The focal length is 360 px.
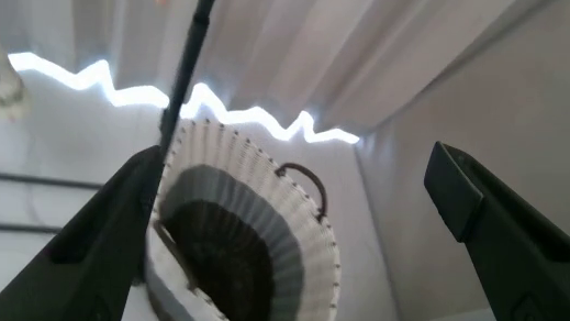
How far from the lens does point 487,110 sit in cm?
113.7

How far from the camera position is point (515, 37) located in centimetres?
109.7

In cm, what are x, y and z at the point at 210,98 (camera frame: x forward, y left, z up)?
(133.7, 28.2, 23.6)

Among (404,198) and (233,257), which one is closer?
(233,257)

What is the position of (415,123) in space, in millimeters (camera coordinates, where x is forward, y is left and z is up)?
(1347, -485, 138)

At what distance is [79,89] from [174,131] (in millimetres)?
648

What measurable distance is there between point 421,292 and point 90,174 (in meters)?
1.131

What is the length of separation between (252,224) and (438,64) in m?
0.821

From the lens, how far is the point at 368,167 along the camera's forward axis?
1507 millimetres

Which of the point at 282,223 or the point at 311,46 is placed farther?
the point at 311,46

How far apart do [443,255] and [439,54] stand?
65.6 centimetres

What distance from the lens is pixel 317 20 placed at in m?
1.074

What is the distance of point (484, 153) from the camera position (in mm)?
1120

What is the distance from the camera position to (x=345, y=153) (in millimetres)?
1520

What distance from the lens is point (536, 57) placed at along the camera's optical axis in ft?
3.413

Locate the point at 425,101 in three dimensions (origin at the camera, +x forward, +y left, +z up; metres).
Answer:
(1.326, -0.513, 0.216)

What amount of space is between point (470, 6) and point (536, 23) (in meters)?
0.201

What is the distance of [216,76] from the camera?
4.167 feet

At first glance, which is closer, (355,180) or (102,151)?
(102,151)

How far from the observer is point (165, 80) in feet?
4.103

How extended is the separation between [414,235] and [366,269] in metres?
0.215
